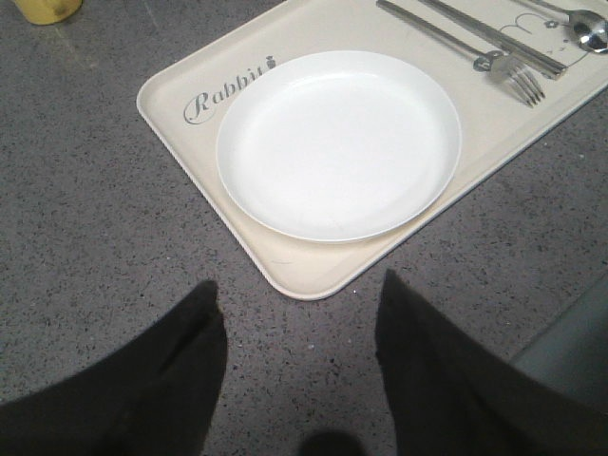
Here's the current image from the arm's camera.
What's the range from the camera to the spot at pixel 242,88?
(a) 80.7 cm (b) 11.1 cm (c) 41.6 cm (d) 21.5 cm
c

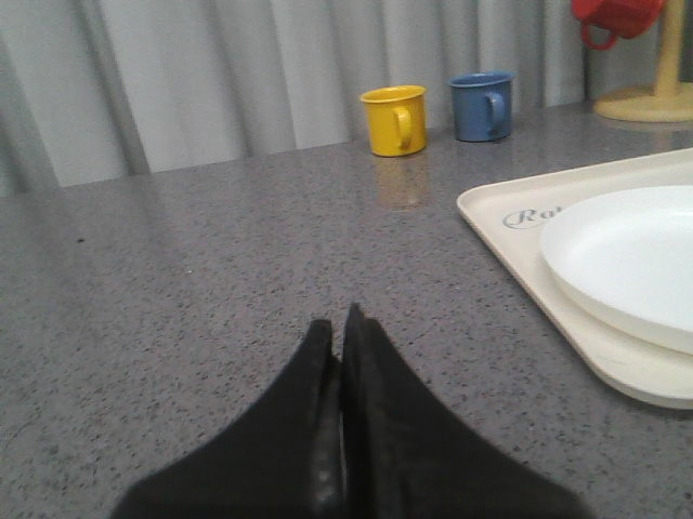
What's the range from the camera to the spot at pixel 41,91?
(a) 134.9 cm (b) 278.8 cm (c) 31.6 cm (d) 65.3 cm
d

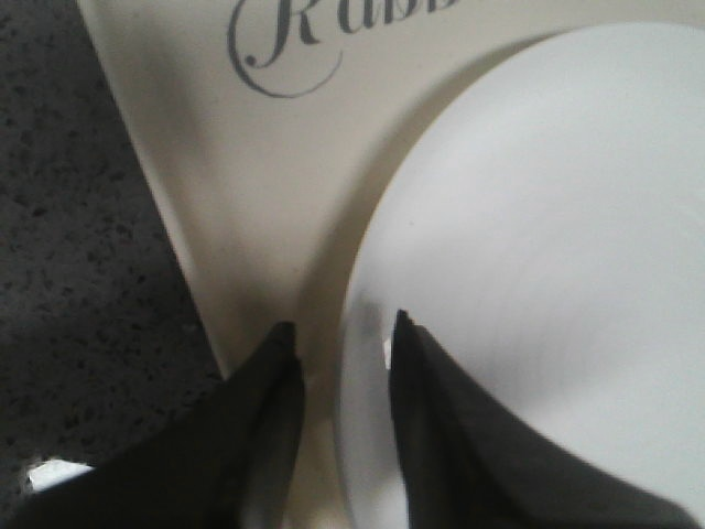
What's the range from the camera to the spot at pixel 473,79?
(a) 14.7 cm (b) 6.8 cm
a

